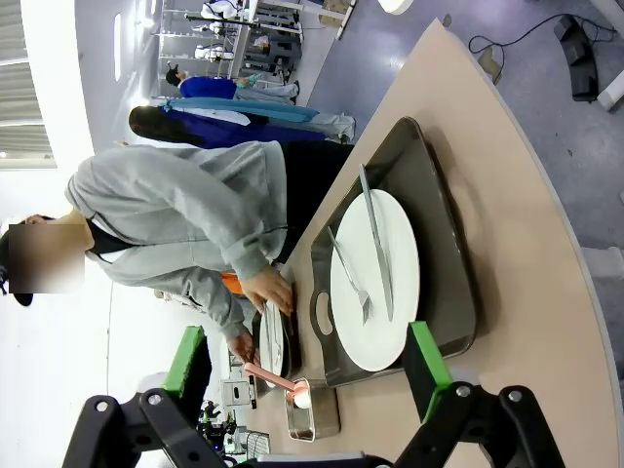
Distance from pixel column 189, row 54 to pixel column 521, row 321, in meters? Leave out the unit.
5.26

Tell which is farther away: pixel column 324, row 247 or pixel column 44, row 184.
pixel column 44, row 184

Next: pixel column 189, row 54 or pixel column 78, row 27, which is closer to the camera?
pixel column 78, row 27

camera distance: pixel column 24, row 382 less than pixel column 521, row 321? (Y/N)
N

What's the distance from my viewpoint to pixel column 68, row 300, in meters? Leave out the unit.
4.20

